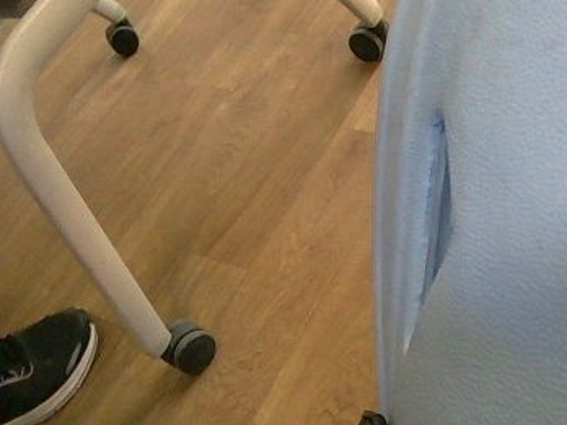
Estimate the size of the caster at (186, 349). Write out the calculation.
Actual size ≈ 4.7 cm
Opposite edges: (176, 367), (200, 328)
Size in pixels = √((200 - 176)² + (367 - 328)²) = 46 px
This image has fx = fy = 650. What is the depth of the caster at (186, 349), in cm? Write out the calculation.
Distance = focal length · actual size / size in pixels = 650 · 4.7 / 46 = 66.4 cm
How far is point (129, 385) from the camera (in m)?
0.746
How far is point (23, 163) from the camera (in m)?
0.494
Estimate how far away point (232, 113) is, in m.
0.949
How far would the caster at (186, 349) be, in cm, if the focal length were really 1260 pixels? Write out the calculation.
Distance = focal length · actual size / size in pixels = 1260 · 4.7 / 46 = 128.7 cm
